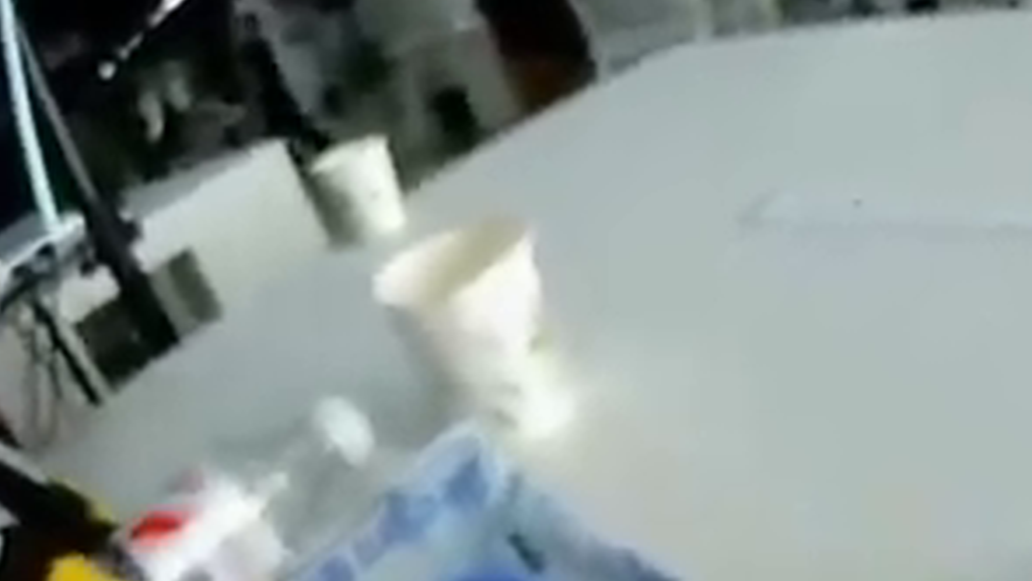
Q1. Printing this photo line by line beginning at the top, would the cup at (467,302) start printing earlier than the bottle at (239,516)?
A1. yes

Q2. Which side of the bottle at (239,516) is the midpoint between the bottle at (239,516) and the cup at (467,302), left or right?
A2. right

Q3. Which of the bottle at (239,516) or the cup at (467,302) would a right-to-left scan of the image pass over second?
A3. the bottle

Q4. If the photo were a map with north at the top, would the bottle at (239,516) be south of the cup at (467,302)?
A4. yes

